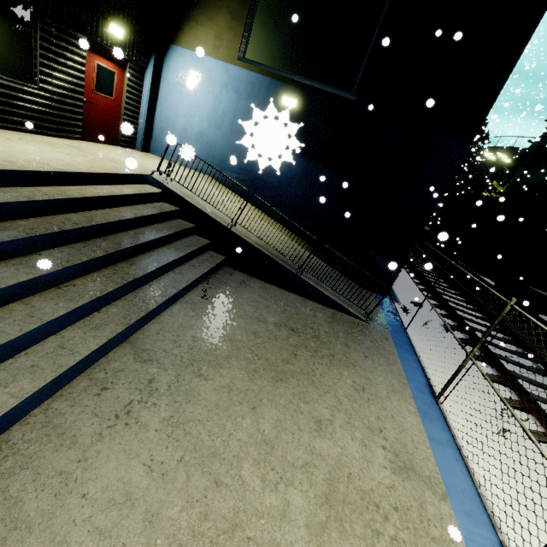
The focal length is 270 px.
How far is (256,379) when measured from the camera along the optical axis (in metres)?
3.92

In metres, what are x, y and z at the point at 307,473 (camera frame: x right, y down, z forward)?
(0.37, 2.16, 2.96)

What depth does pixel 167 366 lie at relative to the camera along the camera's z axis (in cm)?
362

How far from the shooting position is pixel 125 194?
557 cm

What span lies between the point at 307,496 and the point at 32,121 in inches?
358

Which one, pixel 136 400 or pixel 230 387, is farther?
pixel 230 387

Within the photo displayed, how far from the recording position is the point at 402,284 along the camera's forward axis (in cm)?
1146

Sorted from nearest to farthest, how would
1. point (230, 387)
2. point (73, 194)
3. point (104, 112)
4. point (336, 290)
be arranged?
1. point (230, 387)
2. point (73, 194)
3. point (336, 290)
4. point (104, 112)

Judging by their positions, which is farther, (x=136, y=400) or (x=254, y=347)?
(x=254, y=347)

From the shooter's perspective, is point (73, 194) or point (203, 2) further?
point (203, 2)

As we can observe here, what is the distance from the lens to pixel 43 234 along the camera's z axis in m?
3.67

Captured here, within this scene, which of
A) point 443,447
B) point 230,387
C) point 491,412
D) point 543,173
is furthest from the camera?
point 543,173

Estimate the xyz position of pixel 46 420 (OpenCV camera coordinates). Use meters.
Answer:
(-2.15, 1.39, 2.59)

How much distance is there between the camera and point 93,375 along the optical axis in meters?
3.15

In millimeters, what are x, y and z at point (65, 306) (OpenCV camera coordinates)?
(-2521, 399, 3312)

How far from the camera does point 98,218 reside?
15.5 feet

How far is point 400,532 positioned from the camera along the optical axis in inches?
108

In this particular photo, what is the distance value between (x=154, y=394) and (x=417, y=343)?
20.3 ft

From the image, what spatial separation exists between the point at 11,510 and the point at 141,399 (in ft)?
3.97

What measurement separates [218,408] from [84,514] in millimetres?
1461

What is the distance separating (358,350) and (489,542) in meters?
2.97

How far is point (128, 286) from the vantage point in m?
4.25

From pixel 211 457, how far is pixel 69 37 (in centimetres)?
930
